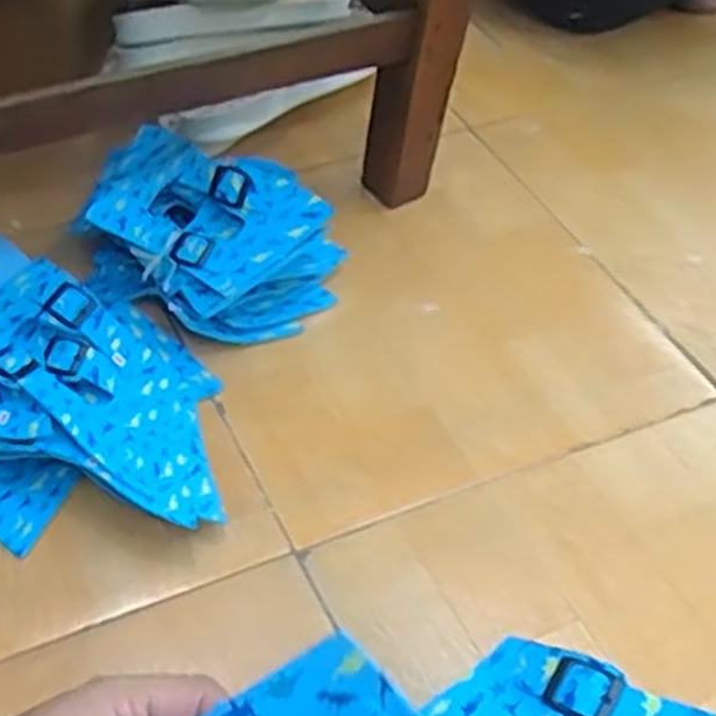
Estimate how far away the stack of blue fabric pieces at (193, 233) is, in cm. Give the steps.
Endpoints: (78, 213), (336, 300)
True size ~ 22.7 cm
Size in pixels = sqrt((336 - 78)**2 + (300 - 213)**2) = 272 px
Focal length ~ 920 px
Depth = focal length * true size / size in pixels = 920 * 22.7 / 272 = 76.8 cm
